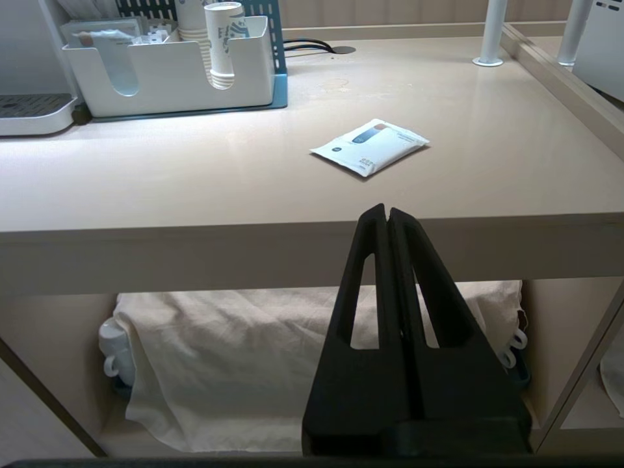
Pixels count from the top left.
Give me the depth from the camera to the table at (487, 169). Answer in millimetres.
488 millimetres.
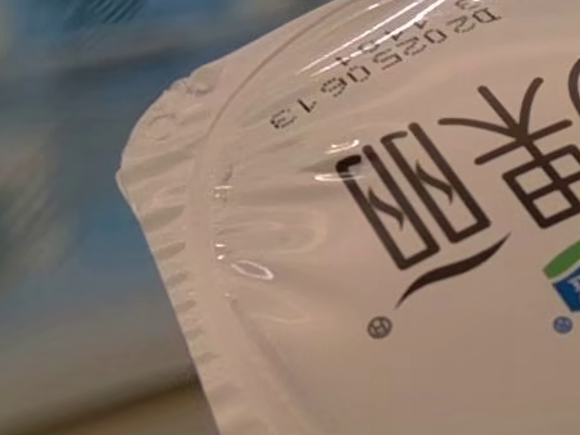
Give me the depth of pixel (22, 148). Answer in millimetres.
594 millimetres.
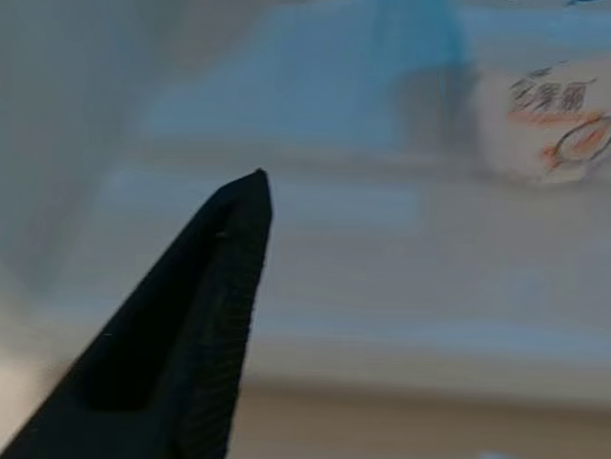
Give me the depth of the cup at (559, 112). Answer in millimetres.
188 millimetres.
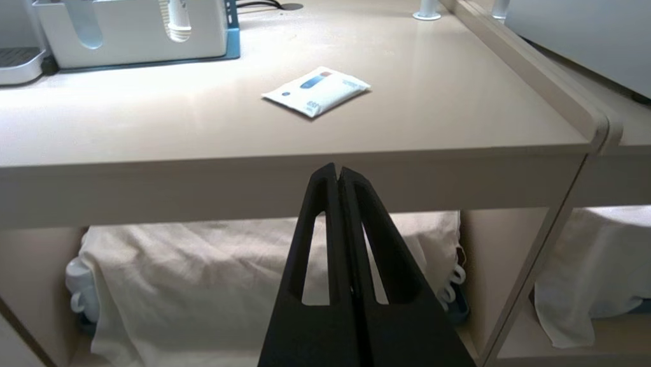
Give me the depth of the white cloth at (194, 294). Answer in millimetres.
778 millimetres.
